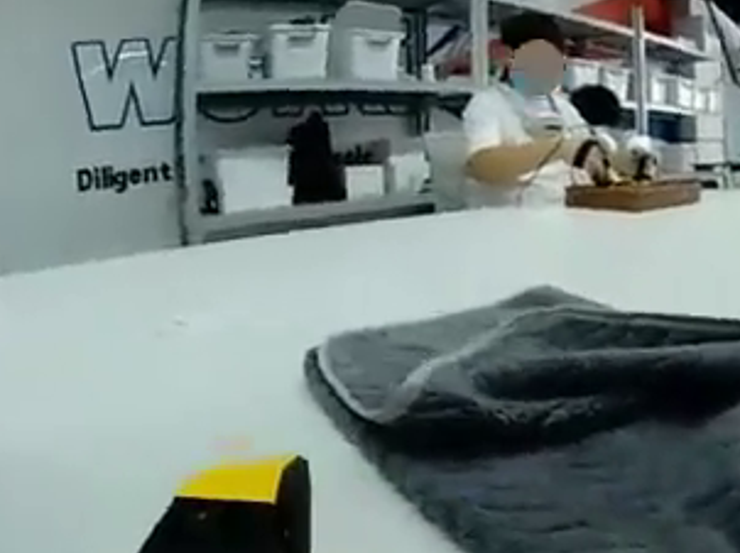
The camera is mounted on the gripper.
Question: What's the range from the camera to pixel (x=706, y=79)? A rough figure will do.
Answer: Pixel (x=706, y=79) is at a depth of 13 ft.

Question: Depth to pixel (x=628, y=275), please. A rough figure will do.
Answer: The camera's distance to pixel (x=628, y=275) comes out to 2 ft.

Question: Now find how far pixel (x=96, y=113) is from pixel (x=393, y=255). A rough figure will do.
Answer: The distance of pixel (x=393, y=255) from pixel (x=96, y=113) is about 7 ft.

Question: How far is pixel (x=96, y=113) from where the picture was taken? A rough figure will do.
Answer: The camera's distance to pixel (x=96, y=113) comes out to 8 ft.

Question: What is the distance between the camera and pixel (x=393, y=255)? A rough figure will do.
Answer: The image puts pixel (x=393, y=255) at a depth of 3 ft.

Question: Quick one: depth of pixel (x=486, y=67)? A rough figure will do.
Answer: Seen from the camera, pixel (x=486, y=67) lies at a depth of 8 ft.

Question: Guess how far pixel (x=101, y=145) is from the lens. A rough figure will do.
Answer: Relative to the camera, pixel (x=101, y=145) sits at a depth of 8 ft.

